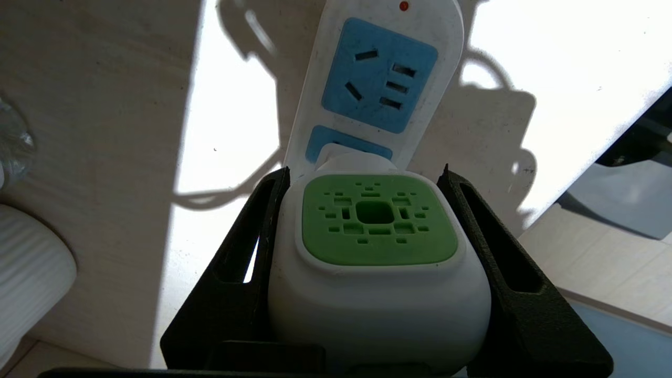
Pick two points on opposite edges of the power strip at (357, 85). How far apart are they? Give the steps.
Physical size ≈ 5.4 cm
Endpoints: (307, 73), (437, 106)
Apparent size = √((437 − 307)² + (106 − 73)²) = 134 px
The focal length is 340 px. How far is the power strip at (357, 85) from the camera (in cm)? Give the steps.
Depth = focal length × physical size ÷ apparent size = 340 × 5.4 ÷ 134 = 13.7 cm
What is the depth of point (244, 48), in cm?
16.5
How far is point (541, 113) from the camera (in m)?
0.163
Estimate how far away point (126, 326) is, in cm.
33.3
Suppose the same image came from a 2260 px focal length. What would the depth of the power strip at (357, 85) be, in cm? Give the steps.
Depth = focal length × physical size ÷ apparent size = 2260 × 5.4 ÷ 134 = 91.1 cm
